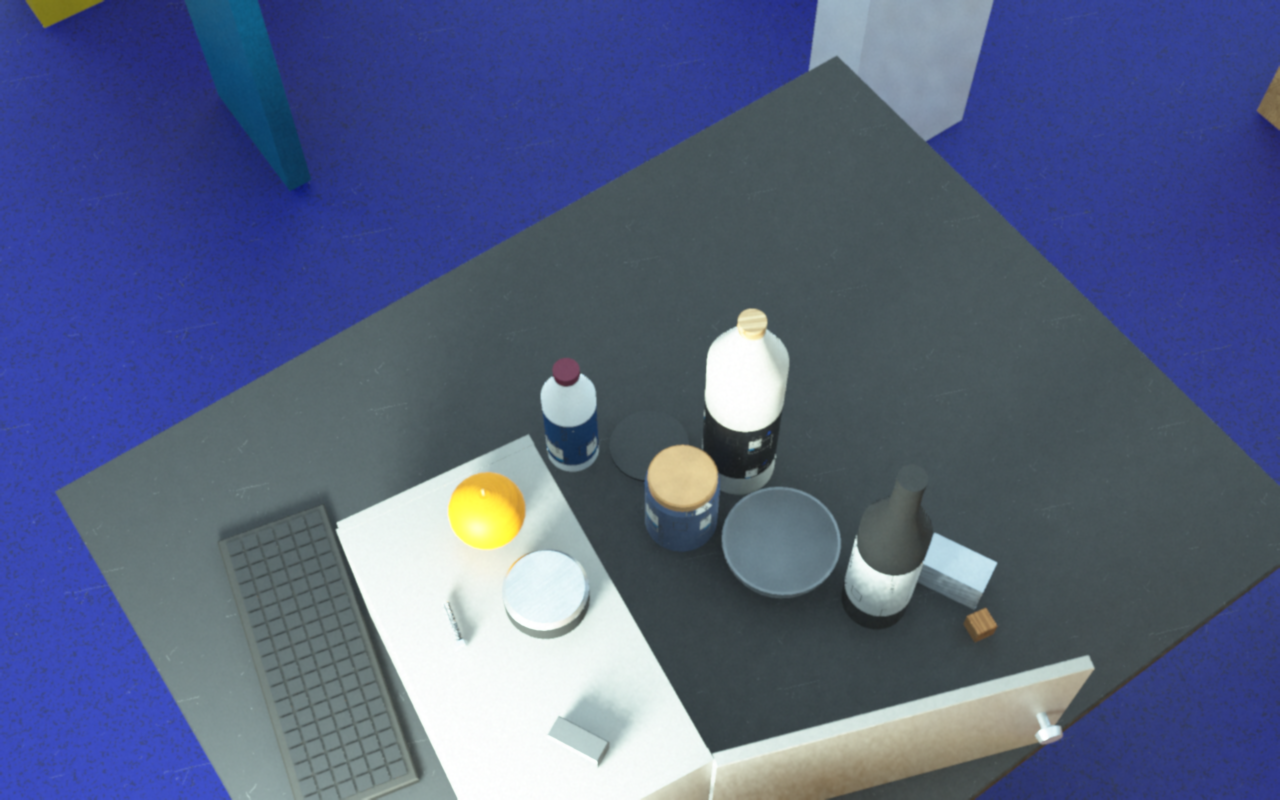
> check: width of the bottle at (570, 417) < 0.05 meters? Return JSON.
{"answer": false}
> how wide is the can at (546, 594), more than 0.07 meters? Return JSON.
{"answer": true}
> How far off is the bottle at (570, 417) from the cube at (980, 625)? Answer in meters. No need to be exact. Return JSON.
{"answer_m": 0.5}
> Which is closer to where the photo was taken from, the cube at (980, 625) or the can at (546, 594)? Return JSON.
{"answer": "can"}
